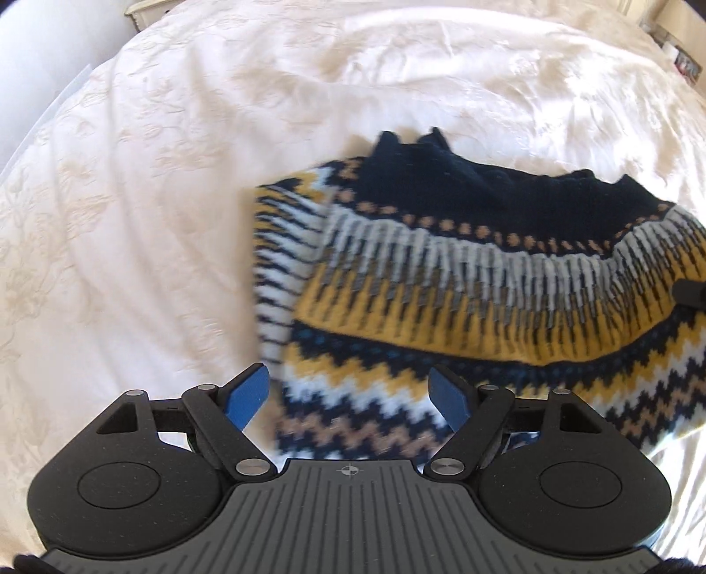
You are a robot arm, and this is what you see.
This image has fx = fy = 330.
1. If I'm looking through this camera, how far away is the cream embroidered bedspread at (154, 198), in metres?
0.252 meters
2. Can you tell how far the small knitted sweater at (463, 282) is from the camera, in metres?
0.222 meters
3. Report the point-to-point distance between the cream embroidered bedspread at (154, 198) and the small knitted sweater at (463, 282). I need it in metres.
0.272 meters
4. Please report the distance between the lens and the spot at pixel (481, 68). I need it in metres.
0.344 meters
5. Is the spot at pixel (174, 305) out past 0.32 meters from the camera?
no
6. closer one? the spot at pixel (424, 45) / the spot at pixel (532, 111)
the spot at pixel (532, 111)
